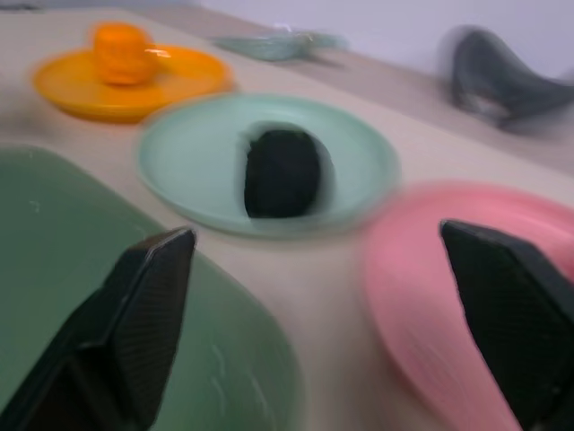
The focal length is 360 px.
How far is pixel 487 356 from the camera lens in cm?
7.9

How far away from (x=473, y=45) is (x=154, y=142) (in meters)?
0.444

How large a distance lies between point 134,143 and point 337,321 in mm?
234

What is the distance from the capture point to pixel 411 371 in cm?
15.2

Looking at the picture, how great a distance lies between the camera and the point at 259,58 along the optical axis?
1.760 feet

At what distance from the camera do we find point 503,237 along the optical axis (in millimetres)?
78

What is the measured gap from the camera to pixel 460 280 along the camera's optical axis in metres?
0.091

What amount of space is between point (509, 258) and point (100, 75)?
1.379 feet

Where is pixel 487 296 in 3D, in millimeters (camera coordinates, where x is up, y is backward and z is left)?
(-18, -79, -46)

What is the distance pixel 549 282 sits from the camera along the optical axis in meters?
0.064

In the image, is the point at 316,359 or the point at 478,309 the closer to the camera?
the point at 478,309

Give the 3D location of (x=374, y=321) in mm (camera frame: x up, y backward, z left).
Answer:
(-52, -173, -45)

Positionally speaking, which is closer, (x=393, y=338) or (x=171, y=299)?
(x=171, y=299)

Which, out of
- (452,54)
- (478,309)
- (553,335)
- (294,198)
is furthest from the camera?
(452,54)

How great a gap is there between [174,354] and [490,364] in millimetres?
71

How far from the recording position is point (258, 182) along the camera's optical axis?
0.236 meters

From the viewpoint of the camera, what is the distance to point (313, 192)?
236mm

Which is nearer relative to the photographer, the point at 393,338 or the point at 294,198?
the point at 393,338

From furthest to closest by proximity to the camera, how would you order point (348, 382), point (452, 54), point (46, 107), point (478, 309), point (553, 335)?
point (452, 54)
point (46, 107)
point (348, 382)
point (478, 309)
point (553, 335)

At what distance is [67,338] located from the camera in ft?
0.190

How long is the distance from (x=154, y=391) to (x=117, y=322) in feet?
0.069

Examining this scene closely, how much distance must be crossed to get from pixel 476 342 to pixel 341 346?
8.8 cm

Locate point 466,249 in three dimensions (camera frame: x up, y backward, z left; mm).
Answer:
(-9, -87, -46)
